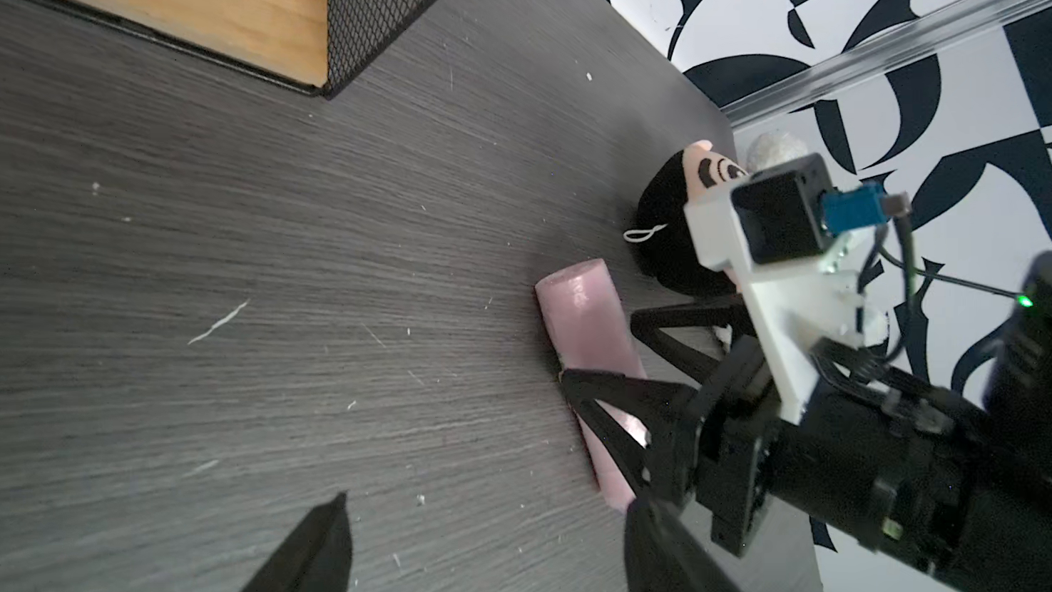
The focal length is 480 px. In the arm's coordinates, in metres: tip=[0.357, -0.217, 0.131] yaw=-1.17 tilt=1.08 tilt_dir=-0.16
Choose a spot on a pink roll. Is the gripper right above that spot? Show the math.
Pink roll: at (578, 297)
Where the gripper would land: (256, 503)
Gap right in the picture ~ 0.146 m
Gap up in the picture ~ 0.093 m
Picture right, in the arm's axes = (cos(yaw), sin(yaw)) = (cos(-1.17), sin(-1.17)) = (0.390, -0.921)
Picture up, in the arm's axes = (-sin(yaw), cos(yaw)) = (0.921, 0.390)
Move = gap right * picture right + gap up * picture up = 0.146 * (0.390, -0.921) + 0.093 * (0.921, 0.390) = (0.143, -0.098) m
Goal = tip + move = (0.357, -0.217) + (0.143, -0.098) = (0.500, -0.315) m
Distance to move = sqrt(0.143**2 + (-0.098)**2) = 0.173 m
Lined up (within 0.02 m)? 0.173 >= 0.02, so no
